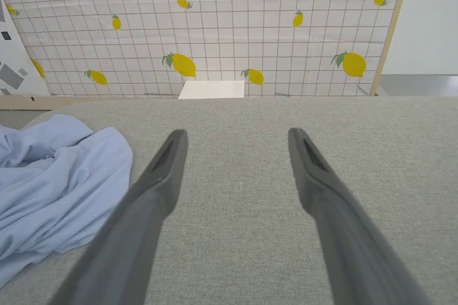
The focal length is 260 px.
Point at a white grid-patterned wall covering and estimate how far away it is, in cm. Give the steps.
Position in the image: (234, 33)
Edge pixels: (14, 17), (391, 17)
Size in pixels = 391 - 14 = 377 px
True size: about 124.9 cm
Distance = focal length * true size / size in pixels = 260 * 124.9 / 377 = 86.1 cm
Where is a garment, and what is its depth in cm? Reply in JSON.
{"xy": [10, 200], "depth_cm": 19.9}
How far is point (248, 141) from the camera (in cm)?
33.3
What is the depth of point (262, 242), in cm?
22.1
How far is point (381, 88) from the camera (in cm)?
102.9
